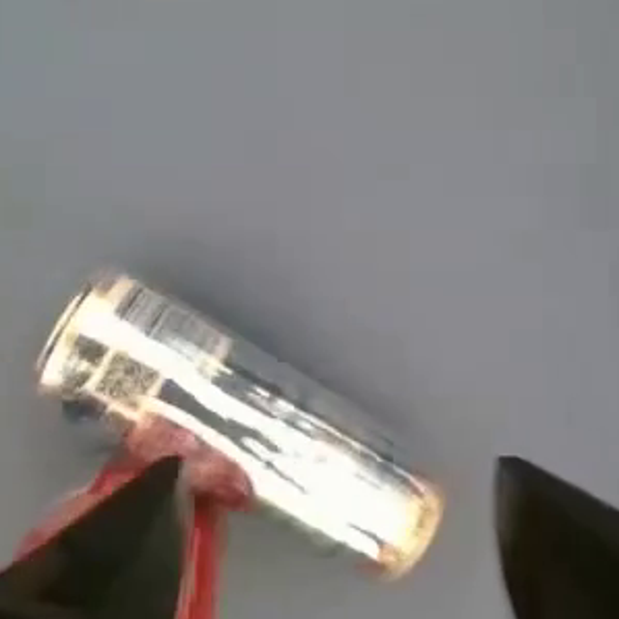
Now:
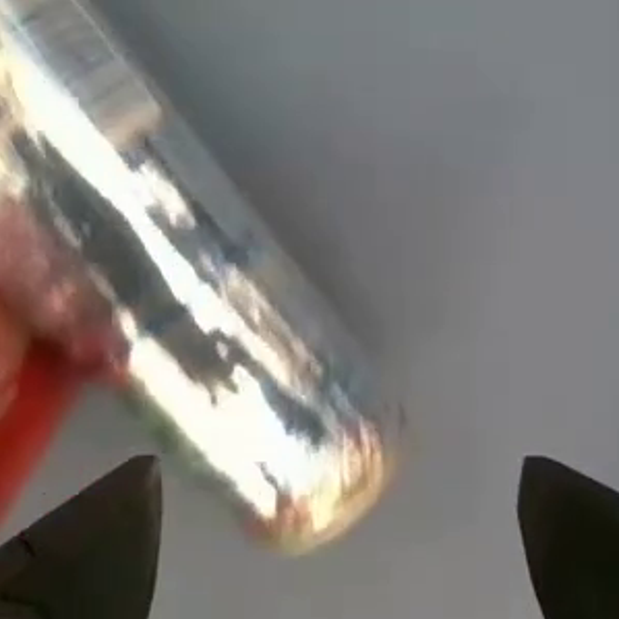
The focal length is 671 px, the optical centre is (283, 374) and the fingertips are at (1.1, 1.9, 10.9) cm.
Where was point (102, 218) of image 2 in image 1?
[216, 413]
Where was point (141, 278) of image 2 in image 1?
[249, 439]
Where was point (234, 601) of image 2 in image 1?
out of view
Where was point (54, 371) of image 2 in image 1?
[210, 508]
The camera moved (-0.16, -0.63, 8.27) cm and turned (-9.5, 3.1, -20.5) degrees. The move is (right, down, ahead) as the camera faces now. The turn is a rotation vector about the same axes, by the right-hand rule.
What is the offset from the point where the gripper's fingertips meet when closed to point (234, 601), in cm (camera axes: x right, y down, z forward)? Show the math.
In image 1: out of view, so can't triangulate
Depth by eye ≈ 20.0 cm
Right of the camera = (x − centre x) × depth ÷ focal length = (234 − 283) × 20.0 ÷ 671 = -1.5 cm
Down from the camera = (y − centre y) × depth ÷ focal length = (601 − 374) × 20.0 ÷ 671 = 6.8 cm
Offset = (right, down, depth) − fingertips = (-1.5, 6.8, 20.0) − (1.1, 1.9, 10.9) = (-2.6, 4.9, 9.1) cm
Between the fingers? no
